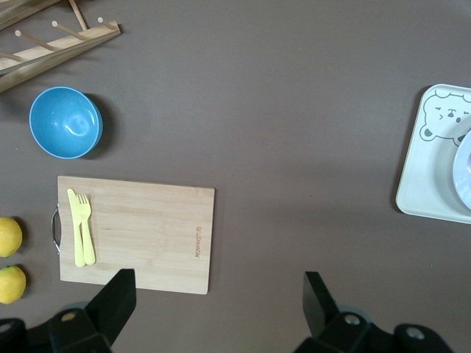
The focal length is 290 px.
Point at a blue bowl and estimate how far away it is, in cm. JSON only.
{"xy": [66, 124], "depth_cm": 57.3}
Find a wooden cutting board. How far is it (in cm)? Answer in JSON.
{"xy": [151, 228], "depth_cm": 60.6}
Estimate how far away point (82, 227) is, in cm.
60.3
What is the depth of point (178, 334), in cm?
65.6
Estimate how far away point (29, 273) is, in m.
0.64
